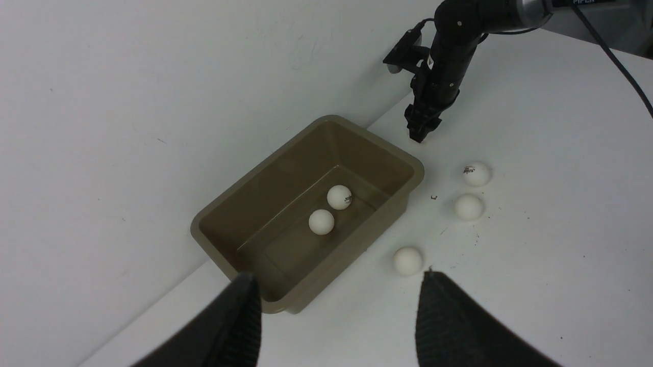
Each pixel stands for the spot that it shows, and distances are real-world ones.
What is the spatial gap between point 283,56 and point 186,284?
383 mm

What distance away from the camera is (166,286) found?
2.389 ft

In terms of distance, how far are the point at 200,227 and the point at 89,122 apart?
21.8 cm

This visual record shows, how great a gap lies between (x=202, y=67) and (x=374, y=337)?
413 millimetres

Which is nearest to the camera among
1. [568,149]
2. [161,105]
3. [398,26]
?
[161,105]

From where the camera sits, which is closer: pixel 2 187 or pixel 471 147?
pixel 2 187

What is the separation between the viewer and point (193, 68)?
58.0 cm

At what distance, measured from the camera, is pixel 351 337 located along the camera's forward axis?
0.608 metres

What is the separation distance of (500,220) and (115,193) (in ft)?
1.732

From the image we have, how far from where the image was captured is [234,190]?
2.301 ft

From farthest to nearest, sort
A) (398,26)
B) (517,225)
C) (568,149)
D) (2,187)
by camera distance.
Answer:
(398,26), (568,149), (517,225), (2,187)

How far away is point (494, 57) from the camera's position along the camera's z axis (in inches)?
35.40

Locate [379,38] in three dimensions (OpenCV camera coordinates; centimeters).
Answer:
(8.5, -25.3, 77.6)

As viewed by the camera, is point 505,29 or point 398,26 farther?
point 398,26

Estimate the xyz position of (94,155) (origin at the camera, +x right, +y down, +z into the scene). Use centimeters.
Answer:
(-27.9, -4.0, 55.1)

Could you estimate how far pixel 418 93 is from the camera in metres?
0.683

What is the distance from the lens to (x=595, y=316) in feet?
1.810

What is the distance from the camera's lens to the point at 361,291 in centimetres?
64.7

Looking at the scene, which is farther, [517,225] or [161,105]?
[517,225]

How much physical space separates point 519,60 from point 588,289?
0.478 meters

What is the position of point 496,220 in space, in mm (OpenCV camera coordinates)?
(242, 46, 666)

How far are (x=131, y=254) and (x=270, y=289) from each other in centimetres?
20.3

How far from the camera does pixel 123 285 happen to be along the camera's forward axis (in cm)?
67.0
